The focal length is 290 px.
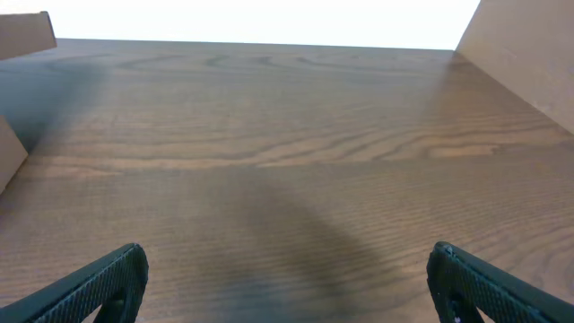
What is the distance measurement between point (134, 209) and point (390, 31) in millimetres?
599

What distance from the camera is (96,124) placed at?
13.75 inches

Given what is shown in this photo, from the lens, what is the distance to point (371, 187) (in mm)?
322

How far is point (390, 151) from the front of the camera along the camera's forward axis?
1.219 feet

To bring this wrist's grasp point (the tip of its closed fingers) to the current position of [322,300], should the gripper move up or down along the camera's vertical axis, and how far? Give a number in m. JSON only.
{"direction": "down", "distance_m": 0.075}

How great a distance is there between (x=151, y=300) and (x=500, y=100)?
599 millimetres

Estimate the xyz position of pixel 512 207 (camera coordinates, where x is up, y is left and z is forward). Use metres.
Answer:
(-0.053, -0.255, 0.321)

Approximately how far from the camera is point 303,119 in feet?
1.315

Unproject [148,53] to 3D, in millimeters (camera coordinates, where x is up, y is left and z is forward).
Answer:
(184, 234, 497)

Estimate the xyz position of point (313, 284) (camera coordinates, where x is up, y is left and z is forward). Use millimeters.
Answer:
(-101, -24, 235)

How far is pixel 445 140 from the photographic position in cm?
40.3

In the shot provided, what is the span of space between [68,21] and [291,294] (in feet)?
1.904

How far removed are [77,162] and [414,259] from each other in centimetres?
34.8

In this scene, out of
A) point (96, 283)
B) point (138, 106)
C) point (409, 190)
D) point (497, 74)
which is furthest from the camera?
point (497, 74)

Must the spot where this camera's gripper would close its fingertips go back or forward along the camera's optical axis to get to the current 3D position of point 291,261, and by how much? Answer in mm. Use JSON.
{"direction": "forward", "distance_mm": 153}

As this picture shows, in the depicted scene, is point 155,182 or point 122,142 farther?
point 122,142

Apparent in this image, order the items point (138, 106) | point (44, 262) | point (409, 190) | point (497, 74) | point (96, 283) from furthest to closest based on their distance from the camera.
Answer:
point (497, 74), point (138, 106), point (409, 190), point (44, 262), point (96, 283)

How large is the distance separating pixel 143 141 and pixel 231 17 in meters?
0.328

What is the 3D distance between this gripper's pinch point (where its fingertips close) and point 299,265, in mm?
162

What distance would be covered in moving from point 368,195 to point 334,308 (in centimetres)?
12.8

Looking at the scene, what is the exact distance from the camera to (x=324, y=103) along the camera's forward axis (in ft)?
1.437

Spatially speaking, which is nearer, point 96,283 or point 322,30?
point 96,283

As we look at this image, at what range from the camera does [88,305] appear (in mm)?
69

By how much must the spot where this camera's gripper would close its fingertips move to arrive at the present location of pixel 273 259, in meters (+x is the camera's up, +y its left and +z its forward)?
(-0.050, 0.009, 0.153)

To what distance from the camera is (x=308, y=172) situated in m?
0.328

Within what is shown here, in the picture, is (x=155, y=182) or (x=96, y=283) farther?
(x=155, y=182)

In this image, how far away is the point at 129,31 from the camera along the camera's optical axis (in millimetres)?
527
